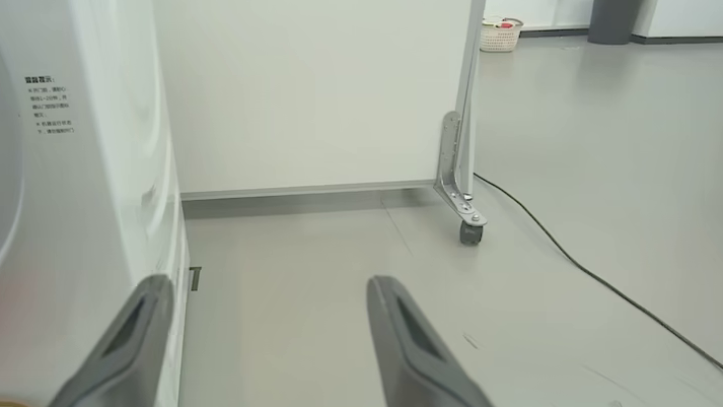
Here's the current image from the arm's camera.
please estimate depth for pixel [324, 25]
99.5 cm

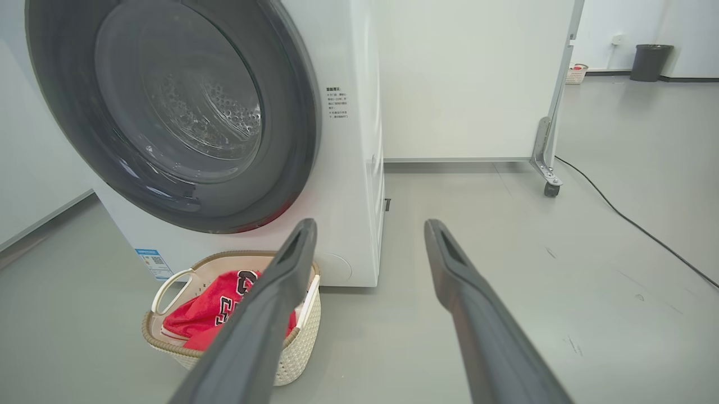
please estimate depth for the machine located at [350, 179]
48.0 cm

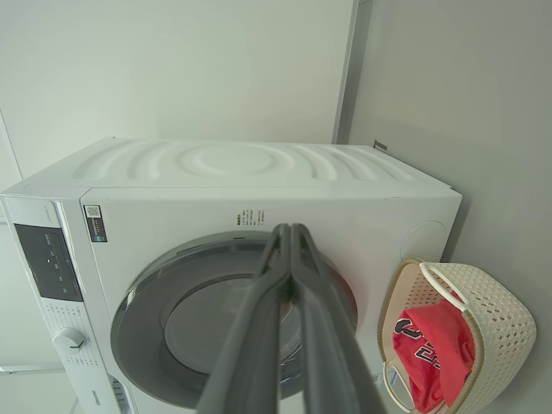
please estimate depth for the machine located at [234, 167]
61.8 cm

